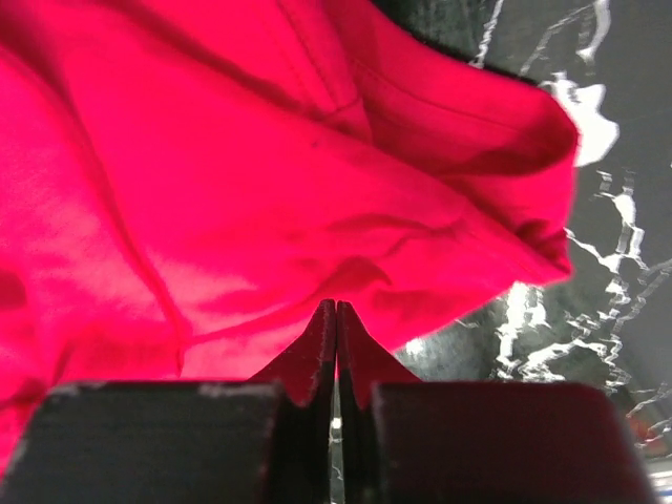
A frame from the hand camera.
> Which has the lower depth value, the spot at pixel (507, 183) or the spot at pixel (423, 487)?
spot at pixel (423, 487)
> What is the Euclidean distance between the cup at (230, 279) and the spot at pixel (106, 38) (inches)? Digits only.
Not in the image
